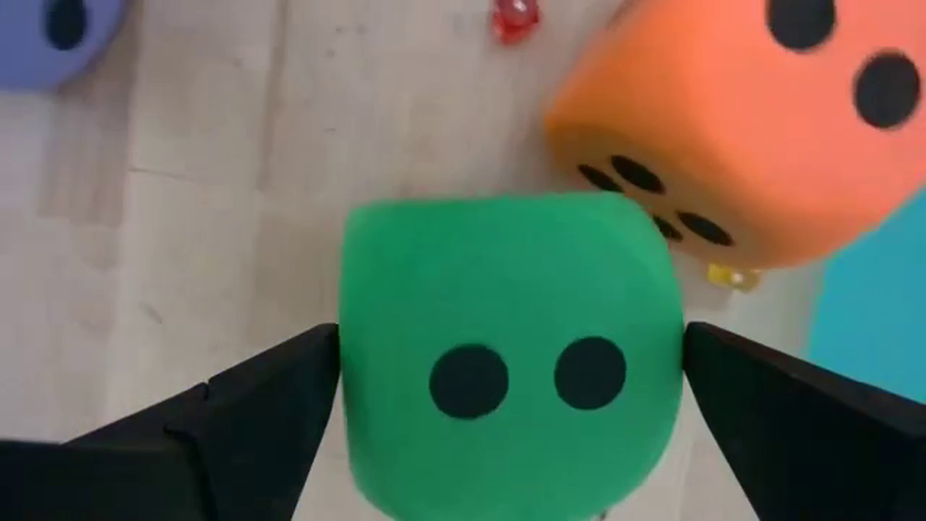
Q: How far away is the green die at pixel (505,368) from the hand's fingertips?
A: 1.9 cm
